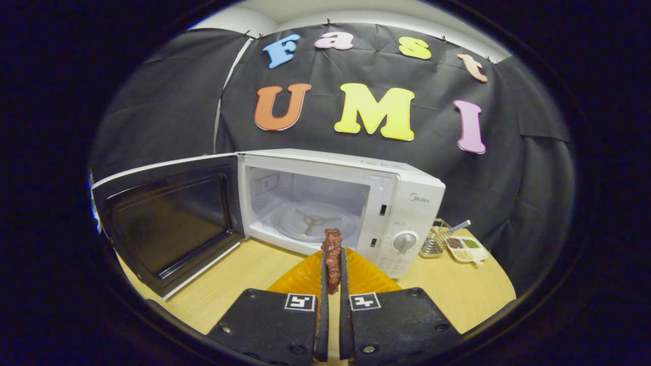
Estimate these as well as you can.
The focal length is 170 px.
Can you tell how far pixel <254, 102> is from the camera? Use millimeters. I'd say 668 mm.
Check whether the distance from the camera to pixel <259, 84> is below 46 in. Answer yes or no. yes
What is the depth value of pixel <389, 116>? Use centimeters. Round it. It's roughly 63 cm from the lens.
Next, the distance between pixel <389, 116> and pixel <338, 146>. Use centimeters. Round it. I'd say 29 cm.
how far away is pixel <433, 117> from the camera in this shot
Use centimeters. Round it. Approximately 56 cm.
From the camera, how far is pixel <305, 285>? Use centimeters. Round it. The depth is 8 cm.
